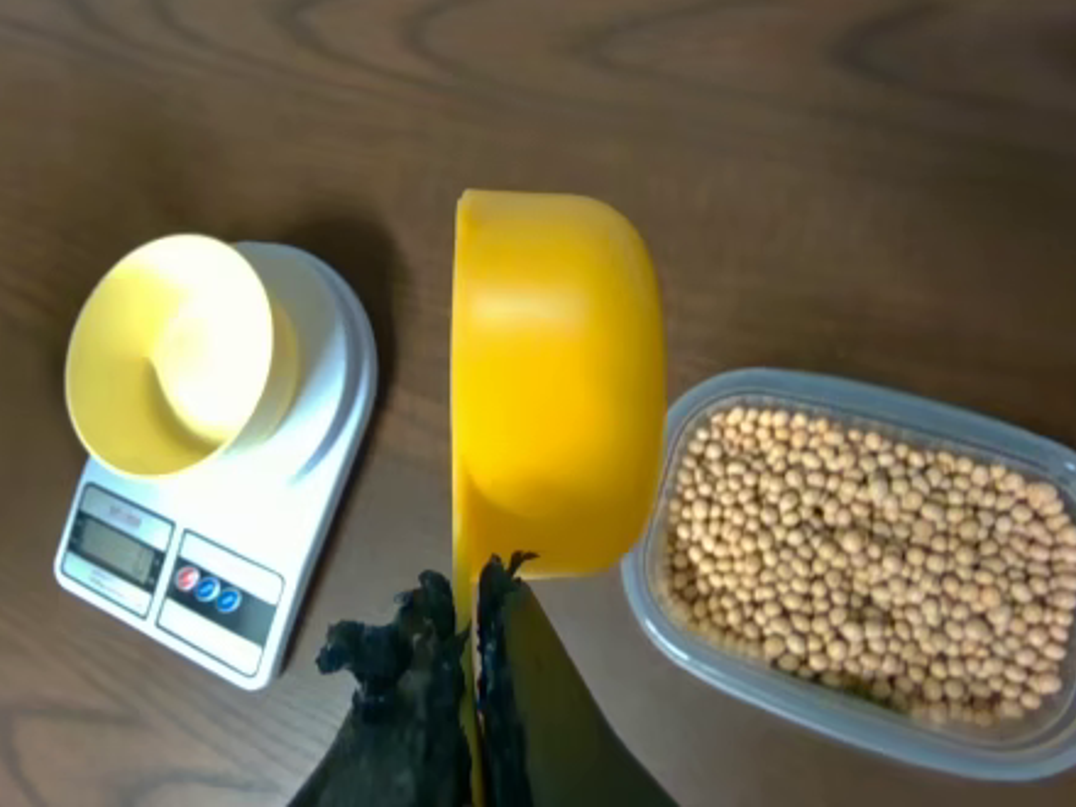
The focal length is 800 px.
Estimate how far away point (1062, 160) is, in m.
0.350
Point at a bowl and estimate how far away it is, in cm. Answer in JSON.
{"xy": [1030, 747], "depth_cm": 25.1}
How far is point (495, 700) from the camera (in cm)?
6.7
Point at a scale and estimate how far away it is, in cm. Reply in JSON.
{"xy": [189, 551], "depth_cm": 42.0}
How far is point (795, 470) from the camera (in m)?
0.305
